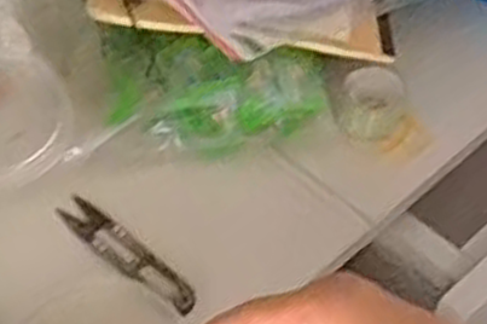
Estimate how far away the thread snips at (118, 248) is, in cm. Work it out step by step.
Edges: (58, 207), (189, 314)
Real span ≈ 9.4 cm
Span in the image = √((189 - 58)² + (314 - 207)²) = 169 px
Focal length ≈ 930 px
Distance from the camera = focal length · real span / span in the image = 930 · 9.4 / 169 = 51.7 cm
